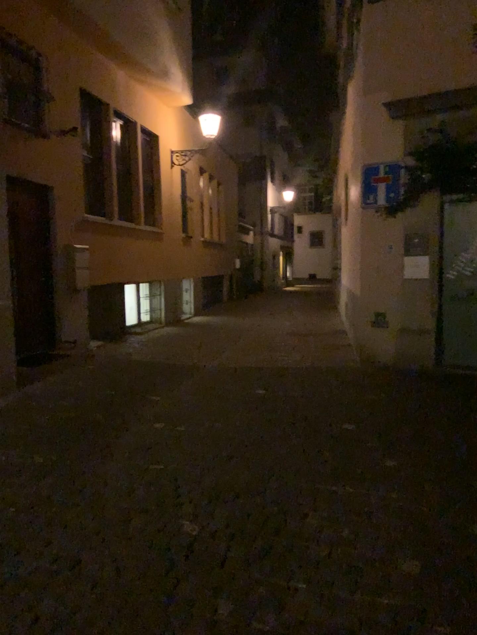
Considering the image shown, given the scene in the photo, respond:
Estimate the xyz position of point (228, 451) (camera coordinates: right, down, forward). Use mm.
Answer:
(-68, 1083, 4051)

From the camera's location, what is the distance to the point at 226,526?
2.98m

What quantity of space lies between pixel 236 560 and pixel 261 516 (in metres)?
0.44

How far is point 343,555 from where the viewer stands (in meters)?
2.68

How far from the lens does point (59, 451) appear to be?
4.06m

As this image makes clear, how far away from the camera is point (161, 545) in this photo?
2.80 meters

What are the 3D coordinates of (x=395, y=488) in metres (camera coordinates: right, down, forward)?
(1.01, 1.14, 3.37)

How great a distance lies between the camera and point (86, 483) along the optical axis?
11.6ft

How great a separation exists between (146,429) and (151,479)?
40.8 inches

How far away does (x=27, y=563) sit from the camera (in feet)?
8.60

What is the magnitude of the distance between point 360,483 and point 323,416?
52.9 inches

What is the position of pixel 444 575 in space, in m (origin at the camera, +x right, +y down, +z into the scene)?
(0.98, 1.25, 2.50)

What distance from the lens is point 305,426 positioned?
4547mm

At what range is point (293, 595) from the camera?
240cm

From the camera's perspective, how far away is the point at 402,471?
142 inches
